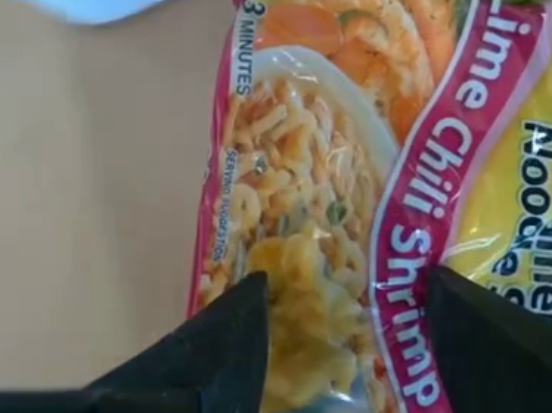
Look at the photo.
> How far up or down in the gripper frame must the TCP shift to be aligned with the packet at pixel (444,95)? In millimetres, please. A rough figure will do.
45 mm up
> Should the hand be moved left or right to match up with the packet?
Right
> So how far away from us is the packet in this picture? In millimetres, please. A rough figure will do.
100 mm
